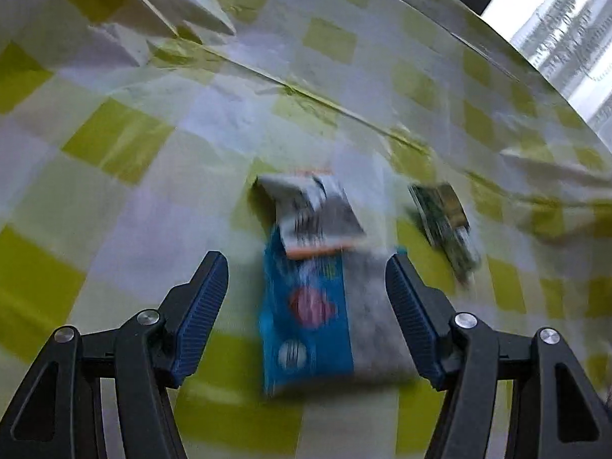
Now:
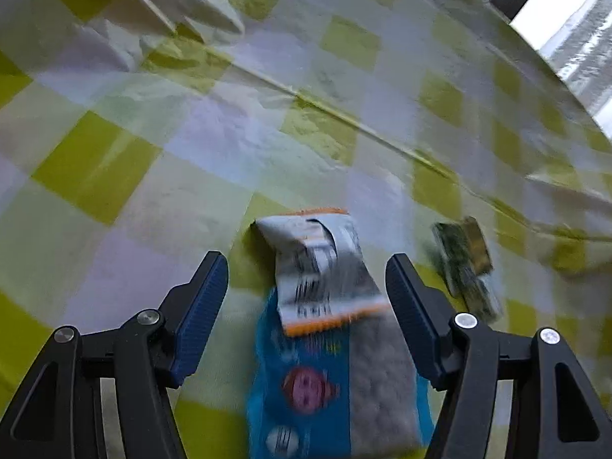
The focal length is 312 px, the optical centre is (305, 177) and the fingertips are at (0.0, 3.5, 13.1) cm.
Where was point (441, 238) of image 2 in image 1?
[418, 197]
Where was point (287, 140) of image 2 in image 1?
[279, 119]
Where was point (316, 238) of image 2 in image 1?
[309, 185]
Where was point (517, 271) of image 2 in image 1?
[496, 234]
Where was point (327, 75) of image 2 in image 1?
[310, 67]
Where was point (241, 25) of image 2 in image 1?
[232, 27]
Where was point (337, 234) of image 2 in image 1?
[326, 184]
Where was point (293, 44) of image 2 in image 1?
[279, 42]
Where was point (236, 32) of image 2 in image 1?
[228, 33]
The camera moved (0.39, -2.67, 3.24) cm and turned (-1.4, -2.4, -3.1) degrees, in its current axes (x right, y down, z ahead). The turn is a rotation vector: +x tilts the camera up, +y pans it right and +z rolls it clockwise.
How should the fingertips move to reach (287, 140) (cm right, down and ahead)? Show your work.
Match in image 1: (279, 119)
Lens distortion: small
Corrected for the turn = (279, 119) rotated by (1.4, 2.4, 3.1) degrees = (295, 110)
Shift in y = 110 − 140 = -30 px
Pixels from centre = 110 − 177 = -67 px
Depth = (focal length × move down − pixels from centre × move ahead) / shift = (312 × (-2.67) − (-67) × 3.24) / (-30) = (-833.04 − (-217.08)) / (-30) = -615.96 / (-30) = 20.5 cm
Right of the camera = (x − centre x) × depth / focal length = (287 − 305) × 20.5 / 312 = -1.2 cm
Down from the camera = (y − centre y) × depth / focal length = (140 − 177) × 20.5 / 312 = -2.4 cm
From the fingertips = (right, down, depth) − fingertips = (-1.2, -2.4, 20.5) − (0.0, 3.5, 13.1) = (-1.2, -5.9, 7.4) cm
Between the fingers? no
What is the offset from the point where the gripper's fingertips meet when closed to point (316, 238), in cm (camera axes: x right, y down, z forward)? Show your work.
Match in image 1: (309, 185)
Lens distortion: small
Corrected for the turn = (309, 185) rotated by (1.4, 2.4, 3.1) degrees = (322, 178)
Shift in y = 178 − 238 = -60 px
Pixels from centre = 178 − 177 = 1 px
Depth = (focal length × move down − pixels from centre × move ahead) / shift = (312 × (-2.67) − 1 × 3.24) / (-60) = (-833.04 − 3.24) / (-60) = -836.28 / (-60) = 13.9 cm
Right of the camera = (x − centre x) × depth / focal length = (316 − 305) × 13.9 / 312 = 0.5 cm
Down from the camera = (y − centre y) × depth / focal length = (238 − 177) × 13.9 / 312 = 2.7 cm
From the fingertips = (right, down, depth) − fingertips = (0.5, 2.7, 13.9) − (0.0, 3.5, 13.1) = (0.5, -0.8, 0.8) cm
Between the fingers? maybe
